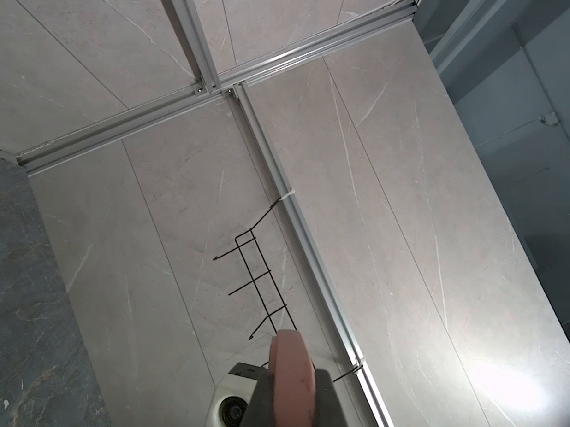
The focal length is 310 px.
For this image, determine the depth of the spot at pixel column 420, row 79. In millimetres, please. 754 mm
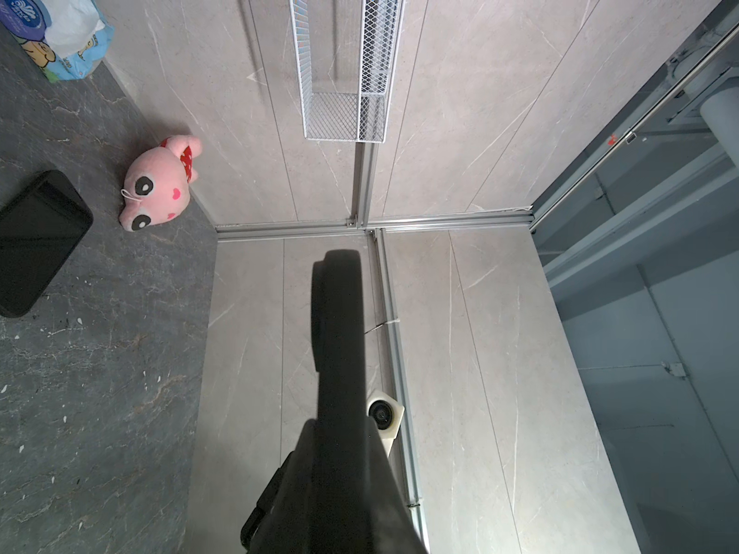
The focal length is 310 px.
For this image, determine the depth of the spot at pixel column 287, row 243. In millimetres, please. 913 mm
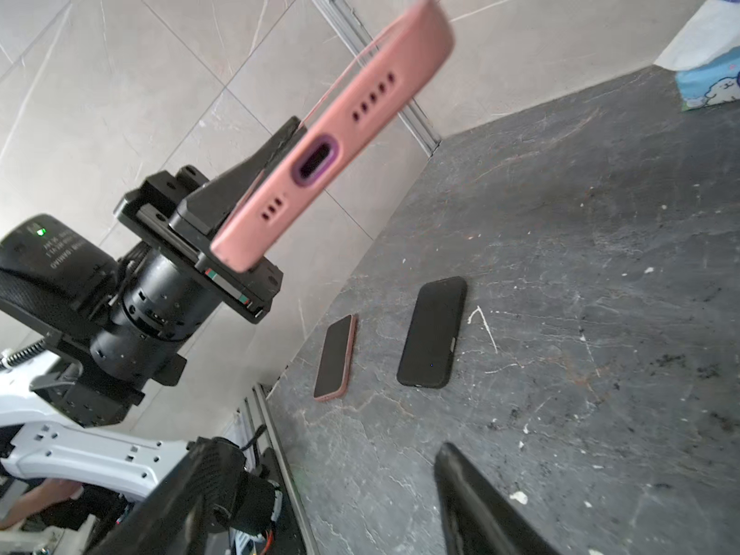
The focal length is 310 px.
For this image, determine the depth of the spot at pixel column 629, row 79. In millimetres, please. 474 mm
